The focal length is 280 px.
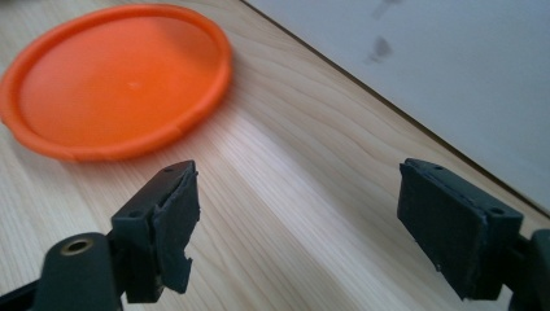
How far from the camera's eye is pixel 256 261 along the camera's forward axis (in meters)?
0.14

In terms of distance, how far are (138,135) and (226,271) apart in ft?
0.34

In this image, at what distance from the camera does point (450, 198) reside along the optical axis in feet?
0.24

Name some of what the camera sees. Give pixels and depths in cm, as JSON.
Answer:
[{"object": "orange plate", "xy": [117, 78], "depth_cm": 21.0}]

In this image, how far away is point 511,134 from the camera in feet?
0.45

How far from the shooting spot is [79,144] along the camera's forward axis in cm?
17.8

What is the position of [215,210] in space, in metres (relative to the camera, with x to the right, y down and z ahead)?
(-0.033, 0.031, 0.158)

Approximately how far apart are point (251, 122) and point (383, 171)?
0.09 metres

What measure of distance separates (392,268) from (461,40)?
11.5 cm

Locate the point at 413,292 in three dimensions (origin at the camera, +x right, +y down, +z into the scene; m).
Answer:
(0.066, 0.065, 0.134)

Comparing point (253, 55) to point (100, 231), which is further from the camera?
point (253, 55)

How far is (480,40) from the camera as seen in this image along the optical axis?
12.6cm

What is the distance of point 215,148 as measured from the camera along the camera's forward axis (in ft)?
0.59

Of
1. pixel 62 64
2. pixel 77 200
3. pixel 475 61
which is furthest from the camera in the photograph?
pixel 62 64

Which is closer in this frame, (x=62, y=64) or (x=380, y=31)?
(x=380, y=31)

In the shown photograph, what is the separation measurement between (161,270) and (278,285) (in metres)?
0.08

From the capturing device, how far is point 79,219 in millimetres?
156

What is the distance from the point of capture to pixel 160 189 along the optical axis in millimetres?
77
